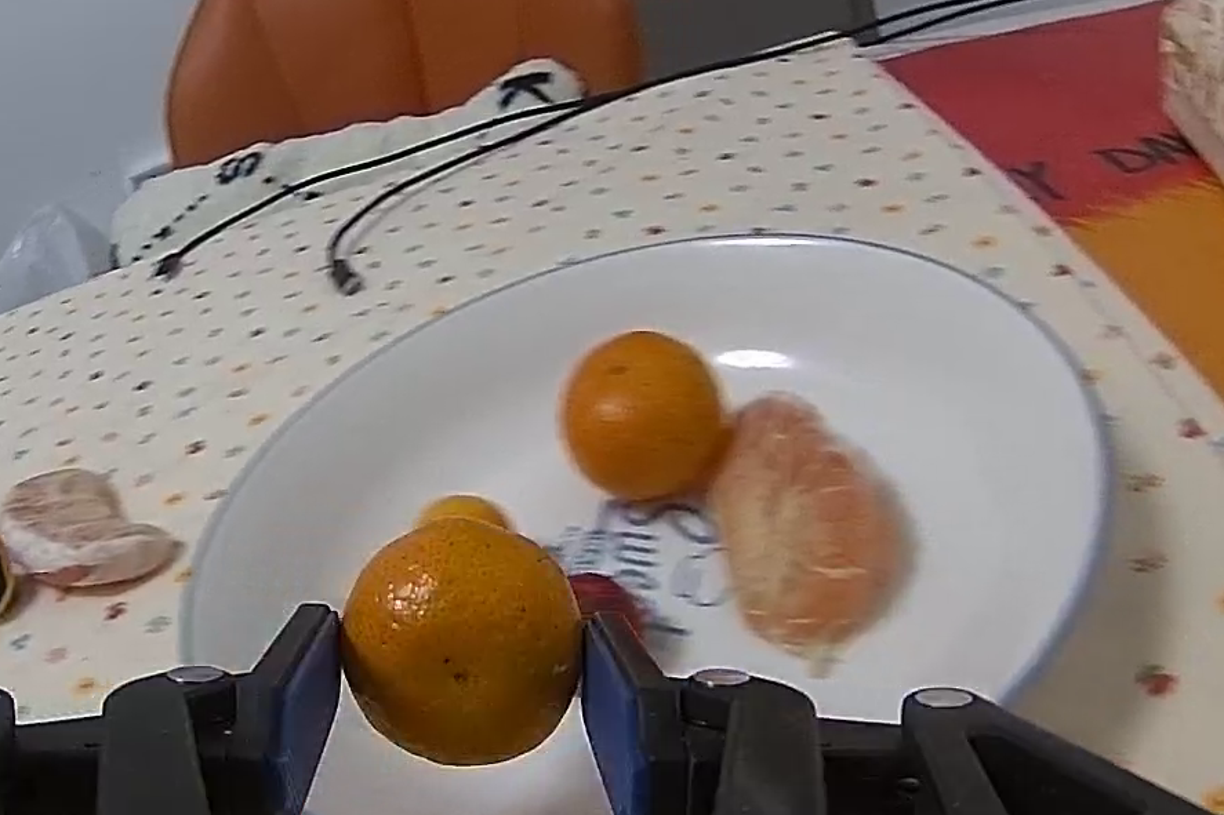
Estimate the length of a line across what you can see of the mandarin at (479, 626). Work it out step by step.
Real size ≈ 3.2 cm
Edge pixels: (377, 729), (551, 555)
Size in the image = √((551 - 377)² + (729 - 555)²) = 246 px
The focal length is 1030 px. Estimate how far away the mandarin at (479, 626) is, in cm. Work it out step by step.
Depth = focal length × real size / size in the image = 1030 × 3.2 / 246 = 13.4 cm
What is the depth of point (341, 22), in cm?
92.6
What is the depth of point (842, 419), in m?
0.249
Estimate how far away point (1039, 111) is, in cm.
39.6
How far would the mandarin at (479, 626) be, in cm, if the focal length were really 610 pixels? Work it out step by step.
Depth = focal length × real size / size in the image = 610 × 3.2 / 246 = 7.9 cm
